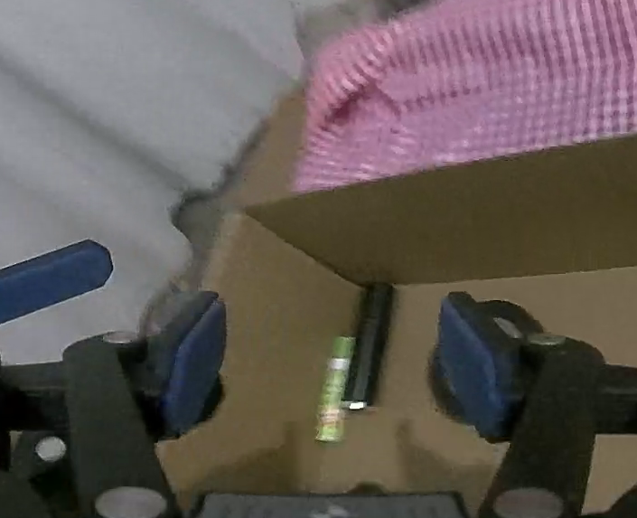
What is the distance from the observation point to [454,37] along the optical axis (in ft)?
1.436

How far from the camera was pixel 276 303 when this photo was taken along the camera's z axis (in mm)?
385

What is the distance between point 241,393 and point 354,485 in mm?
87

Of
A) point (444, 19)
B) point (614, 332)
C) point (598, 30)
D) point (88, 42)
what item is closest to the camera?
point (614, 332)

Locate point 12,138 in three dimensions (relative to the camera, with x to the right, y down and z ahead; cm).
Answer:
(-58.8, -21.4, 118.3)

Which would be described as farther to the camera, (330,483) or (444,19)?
(444,19)

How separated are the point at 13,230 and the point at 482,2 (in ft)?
3.408

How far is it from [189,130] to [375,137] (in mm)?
1009

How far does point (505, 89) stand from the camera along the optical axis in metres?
0.417

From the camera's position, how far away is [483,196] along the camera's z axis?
0.938ft

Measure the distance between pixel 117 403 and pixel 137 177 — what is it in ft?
4.511

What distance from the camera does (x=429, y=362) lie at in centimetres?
38.1

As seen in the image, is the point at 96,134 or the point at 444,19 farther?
the point at 96,134

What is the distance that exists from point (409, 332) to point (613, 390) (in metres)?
0.308

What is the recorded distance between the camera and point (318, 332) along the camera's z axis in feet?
1.330

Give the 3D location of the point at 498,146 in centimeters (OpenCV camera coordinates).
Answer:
(11.3, -6.8, 40.7)

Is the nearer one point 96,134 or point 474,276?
point 474,276

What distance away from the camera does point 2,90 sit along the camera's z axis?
3.791 feet

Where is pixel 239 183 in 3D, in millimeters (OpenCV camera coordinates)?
(-172, -163, 1463)

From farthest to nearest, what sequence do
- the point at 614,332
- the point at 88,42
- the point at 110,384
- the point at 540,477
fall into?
the point at 88,42, the point at 614,332, the point at 110,384, the point at 540,477

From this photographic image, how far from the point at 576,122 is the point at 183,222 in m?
1.235

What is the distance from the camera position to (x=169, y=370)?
0.101m

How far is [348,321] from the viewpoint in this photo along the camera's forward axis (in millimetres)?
424
